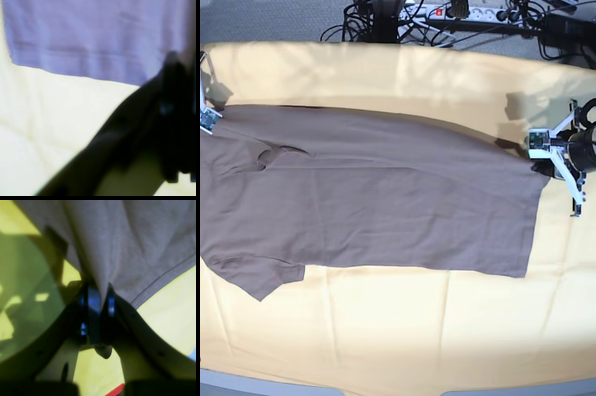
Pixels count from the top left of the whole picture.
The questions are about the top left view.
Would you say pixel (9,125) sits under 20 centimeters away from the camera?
No
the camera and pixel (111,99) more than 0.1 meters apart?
Yes
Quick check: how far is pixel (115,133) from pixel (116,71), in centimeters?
Around 14.2 centimeters
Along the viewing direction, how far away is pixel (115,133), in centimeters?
Around 8.2 centimeters
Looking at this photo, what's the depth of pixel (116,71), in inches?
Around 8.7 inches
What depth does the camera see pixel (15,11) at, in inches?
Around 10.9 inches
